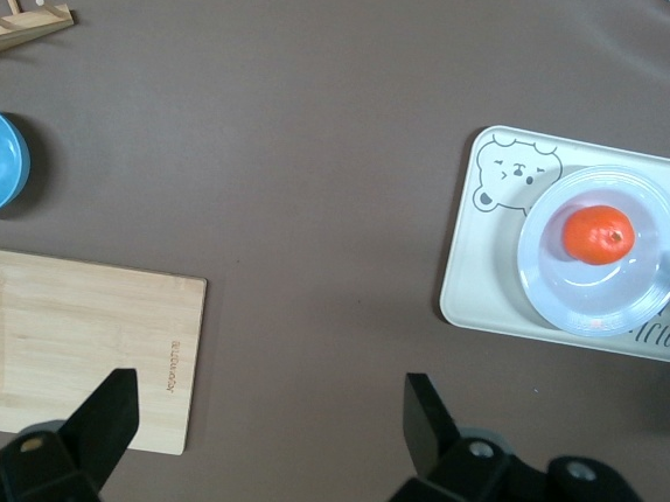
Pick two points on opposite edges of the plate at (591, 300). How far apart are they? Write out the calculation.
Real size ≈ 22.5 cm
Edges: (593, 167), (593, 335)
Size in pixels = 335 - 167 = 168 px
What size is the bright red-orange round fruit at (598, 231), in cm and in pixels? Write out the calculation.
Real size ≈ 7.4 cm
Edges: (598, 206), (598, 264)
Size in pixels = 264 - 206 = 58 px
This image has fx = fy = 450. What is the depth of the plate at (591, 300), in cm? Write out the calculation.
Distance from the camera = focal length × real size / size in pixels = 450 × 22.5 / 168 = 60.3 cm
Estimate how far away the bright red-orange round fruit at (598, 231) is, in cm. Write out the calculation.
Distance from the camera = focal length × real size / size in pixels = 450 × 7.4 / 58 = 57.4 cm
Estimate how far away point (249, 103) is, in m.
0.57
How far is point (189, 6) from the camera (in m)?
0.56
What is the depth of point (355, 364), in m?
0.61
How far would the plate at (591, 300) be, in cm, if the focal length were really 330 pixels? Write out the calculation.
Distance from the camera = focal length × real size / size in pixels = 330 × 22.5 / 168 = 44.2 cm
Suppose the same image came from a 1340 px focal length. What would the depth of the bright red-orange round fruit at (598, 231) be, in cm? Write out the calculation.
Distance from the camera = focal length × real size / size in pixels = 1340 × 7.4 / 58 = 171.0 cm
